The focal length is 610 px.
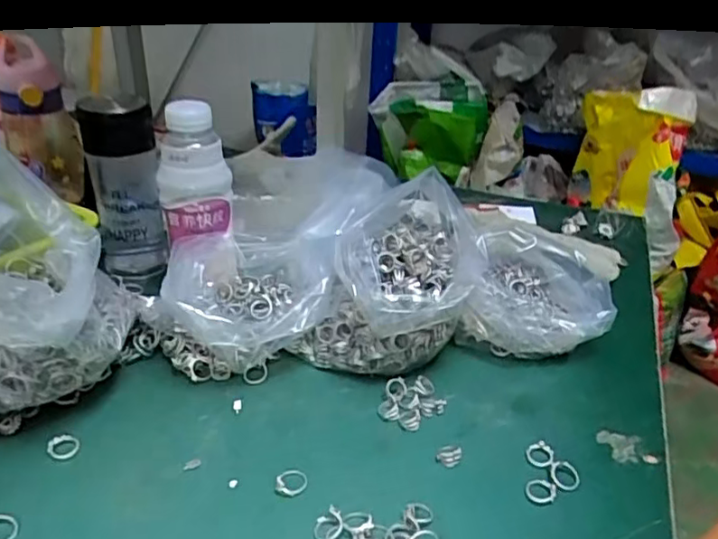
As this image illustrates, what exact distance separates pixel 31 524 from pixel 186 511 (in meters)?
0.097

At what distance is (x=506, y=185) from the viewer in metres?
1.753

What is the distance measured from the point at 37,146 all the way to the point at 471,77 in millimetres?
1390

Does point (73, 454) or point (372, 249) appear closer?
point (73, 454)

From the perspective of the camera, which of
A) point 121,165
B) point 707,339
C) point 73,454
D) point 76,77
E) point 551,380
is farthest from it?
point 76,77

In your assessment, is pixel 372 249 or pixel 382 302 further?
pixel 372 249

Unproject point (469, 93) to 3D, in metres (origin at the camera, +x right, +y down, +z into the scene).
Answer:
(0.331, -0.527, 1.827)

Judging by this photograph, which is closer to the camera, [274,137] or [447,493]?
[447,493]

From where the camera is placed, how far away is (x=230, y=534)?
1.325 feet

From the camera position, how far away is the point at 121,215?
0.645 meters

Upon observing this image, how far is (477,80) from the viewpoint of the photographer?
185.1 centimetres

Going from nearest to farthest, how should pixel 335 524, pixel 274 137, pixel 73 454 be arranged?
pixel 335 524 → pixel 73 454 → pixel 274 137

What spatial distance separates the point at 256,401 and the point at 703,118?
157.7cm

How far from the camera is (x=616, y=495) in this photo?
1.433 feet

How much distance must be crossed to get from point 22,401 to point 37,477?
5.5 cm

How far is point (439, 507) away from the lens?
1.389ft

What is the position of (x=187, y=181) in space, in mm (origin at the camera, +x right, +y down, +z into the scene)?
(-155, -80, 566)

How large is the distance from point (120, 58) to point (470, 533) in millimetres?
871

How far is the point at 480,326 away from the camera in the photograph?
23.18 inches

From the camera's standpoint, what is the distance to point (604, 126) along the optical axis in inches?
60.91

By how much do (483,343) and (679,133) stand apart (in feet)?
4.012

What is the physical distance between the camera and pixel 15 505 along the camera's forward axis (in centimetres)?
41.7

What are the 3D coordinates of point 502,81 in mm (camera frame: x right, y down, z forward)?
(434, -566, 1834)
